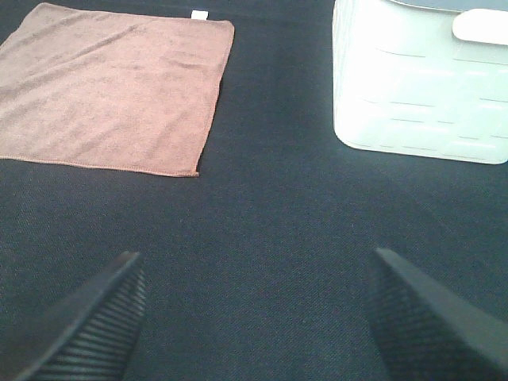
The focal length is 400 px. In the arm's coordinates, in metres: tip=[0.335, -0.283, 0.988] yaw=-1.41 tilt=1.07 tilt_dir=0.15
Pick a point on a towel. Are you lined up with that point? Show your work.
Towel: at (109, 90)
Going straight down, the gripper lands: below the picture
Gap right in the picture ≈ -0.154 m
Gap up in the picture ≈ 0.323 m
Picture right, in the arm's axes = (cos(yaw), sin(yaw)) = (cos(-1.41), sin(-1.41)) = (0.160, -0.987)
Picture up, in the arm's axes = (-sin(yaw), cos(yaw)) = (0.987, 0.160)
Move = gap right * picture right + gap up * picture up = -0.154 * (0.160, -0.987) + 0.323 * (0.987, 0.160) = (0.294, 0.204) m
Target = tip + move = (0.335, -0.283) + (0.294, 0.204) = (0.629, -0.079) m
Distance to move = sqrt(0.294^2 + 0.204^2) = 0.358 m
Lined up (within 0.02 m)? 0.358 >= 0.02, so no
